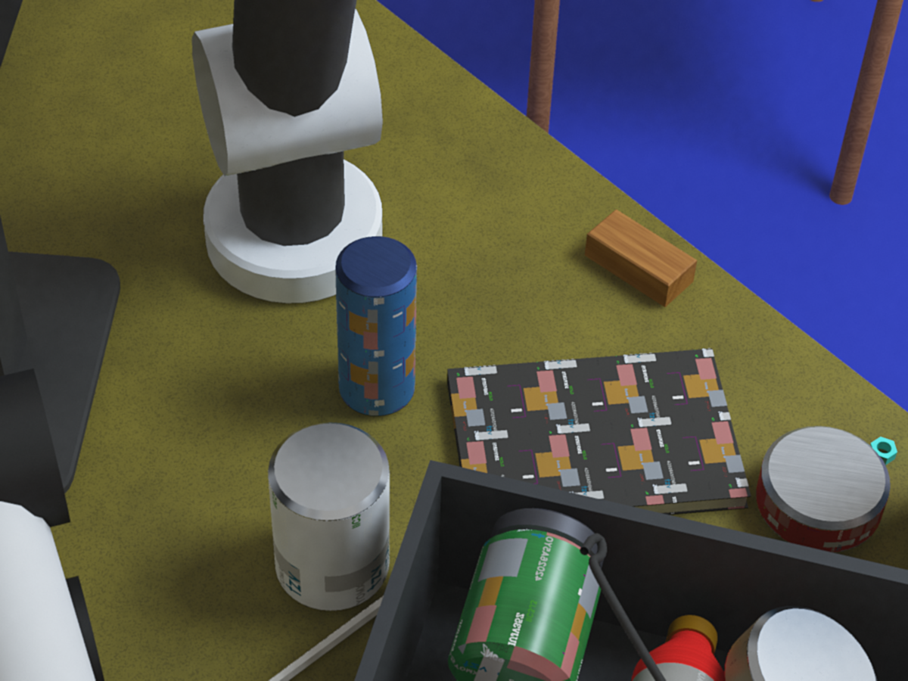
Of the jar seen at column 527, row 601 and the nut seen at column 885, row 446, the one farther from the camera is the nut.
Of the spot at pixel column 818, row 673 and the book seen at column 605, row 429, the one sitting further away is the book seen at column 605, row 429.
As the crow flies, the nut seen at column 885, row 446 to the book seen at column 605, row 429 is 0.2 metres.
